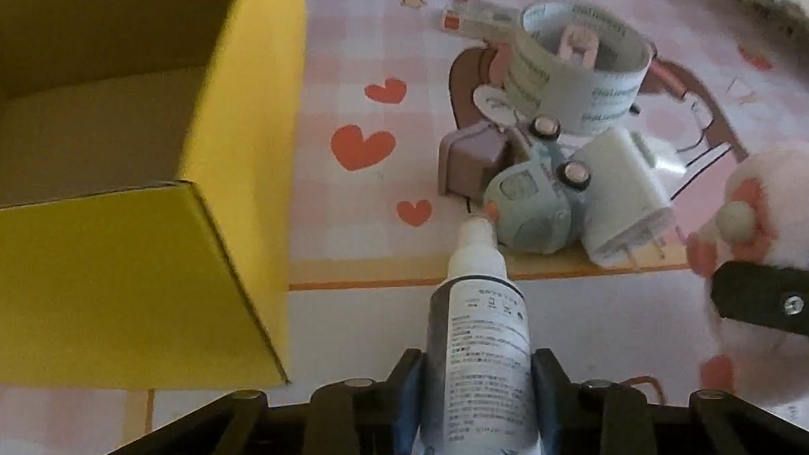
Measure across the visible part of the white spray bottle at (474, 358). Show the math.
Physical span ≈ 2.9 cm
Edge pixels: (424, 359), (530, 358)
Span in pixels = √((530 - 424)² + (359 - 358)²) = 106 px
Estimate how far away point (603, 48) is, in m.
0.32
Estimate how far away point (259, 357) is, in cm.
16.0
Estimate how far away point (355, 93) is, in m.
0.29
